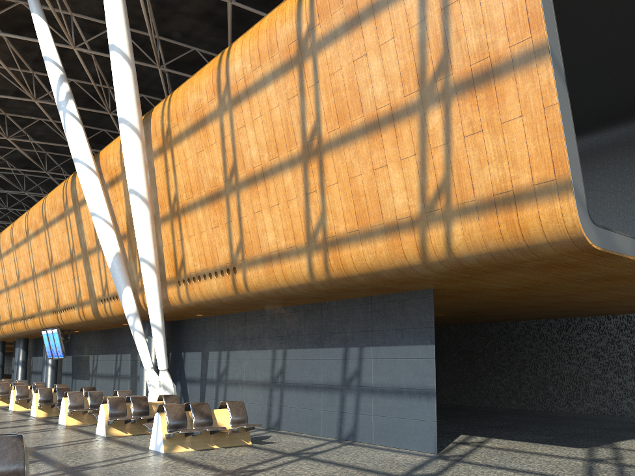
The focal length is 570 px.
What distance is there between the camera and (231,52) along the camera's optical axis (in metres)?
11.9

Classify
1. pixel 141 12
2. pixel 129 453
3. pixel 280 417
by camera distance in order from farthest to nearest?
pixel 141 12 → pixel 280 417 → pixel 129 453

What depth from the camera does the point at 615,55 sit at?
1349 cm

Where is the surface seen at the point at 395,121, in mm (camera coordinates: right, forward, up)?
(1171, 8813, 1720)

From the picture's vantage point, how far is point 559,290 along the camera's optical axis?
11007 mm

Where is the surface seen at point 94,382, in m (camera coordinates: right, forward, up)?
(-9.60, 24.08, -6.20)

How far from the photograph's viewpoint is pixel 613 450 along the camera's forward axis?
34.4 feet

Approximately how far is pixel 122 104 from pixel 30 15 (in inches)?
644

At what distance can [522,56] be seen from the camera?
23.8ft

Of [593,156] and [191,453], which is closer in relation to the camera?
[191,453]

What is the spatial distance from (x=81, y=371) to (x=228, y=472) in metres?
19.7

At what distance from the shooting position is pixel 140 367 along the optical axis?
61.4 feet

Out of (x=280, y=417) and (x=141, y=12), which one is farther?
(x=141, y=12)

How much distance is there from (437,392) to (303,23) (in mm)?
17095

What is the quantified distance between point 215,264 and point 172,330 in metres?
6.71

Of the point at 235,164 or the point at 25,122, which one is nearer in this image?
the point at 235,164

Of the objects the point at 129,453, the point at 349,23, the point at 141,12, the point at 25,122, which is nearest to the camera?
the point at 349,23

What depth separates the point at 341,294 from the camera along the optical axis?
1161 centimetres

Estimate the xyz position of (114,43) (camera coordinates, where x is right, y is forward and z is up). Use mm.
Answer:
(-4805, 14093, 4554)

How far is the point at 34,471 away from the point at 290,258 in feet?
18.4

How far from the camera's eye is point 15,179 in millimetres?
51122

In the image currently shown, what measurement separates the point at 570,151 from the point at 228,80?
7241 millimetres

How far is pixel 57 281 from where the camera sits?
22187 millimetres
